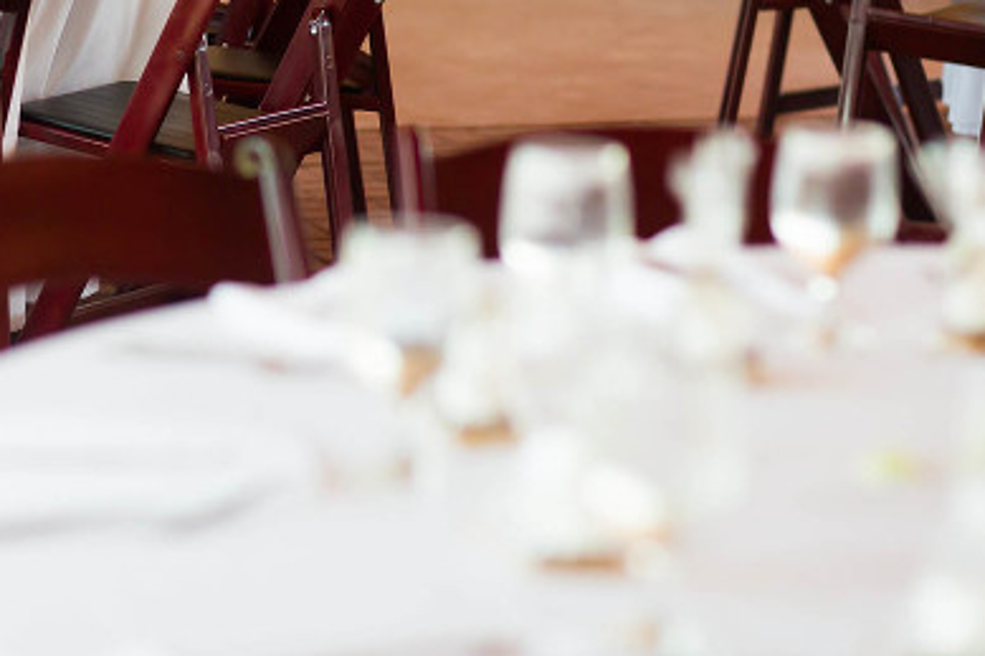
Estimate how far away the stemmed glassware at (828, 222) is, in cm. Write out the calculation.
Edge pixels: (818, 129), (828, 346)
Physical span ≈ 14.8 cm
Span in the image = sqrt((828 - 818)^2 + (346 - 129)^2) = 217 px
Focal length ≈ 2360 px
Distance from the camera = focal length * physical span / span in the image = 2360 * 14.8 / 217 = 161.0 cm
